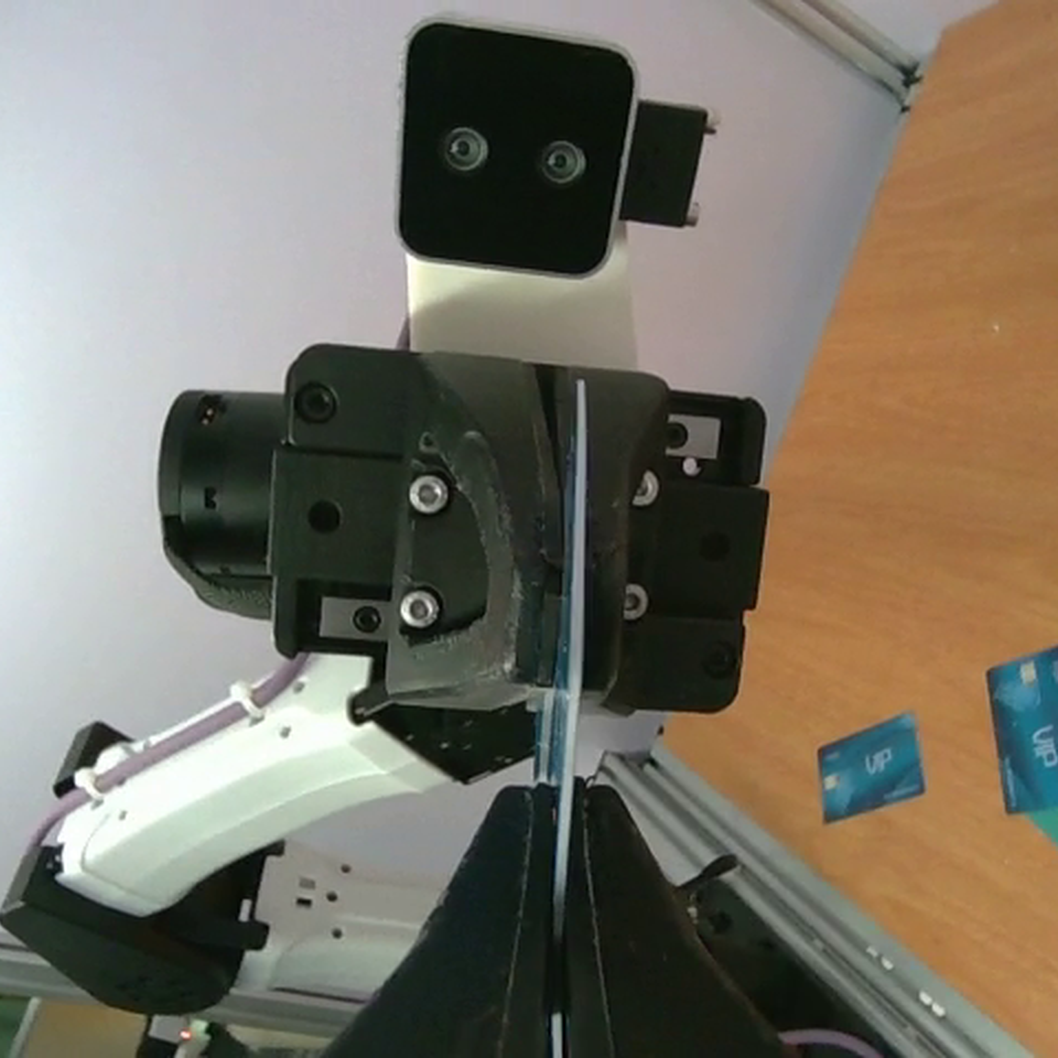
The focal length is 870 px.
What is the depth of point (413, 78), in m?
0.152
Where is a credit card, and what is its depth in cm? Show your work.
Pixel: (1034, 695)
Endpoints: (1027, 655), (1054, 805)
Apparent size = √((1054 − 1027)² + (805 − 655)²) = 152 px
Real size ≈ 8.2 cm
Depth = focal length × real size / apparent size = 870 × 8.2 / 152 = 46.9 cm
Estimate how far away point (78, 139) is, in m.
0.622
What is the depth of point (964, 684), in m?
0.521
